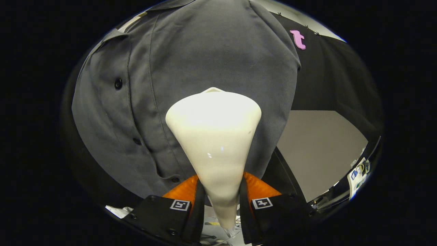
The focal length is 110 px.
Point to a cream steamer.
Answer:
(214, 136)

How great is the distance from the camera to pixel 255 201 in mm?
66

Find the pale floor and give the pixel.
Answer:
(321, 147)

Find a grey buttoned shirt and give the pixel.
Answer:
(204, 54)
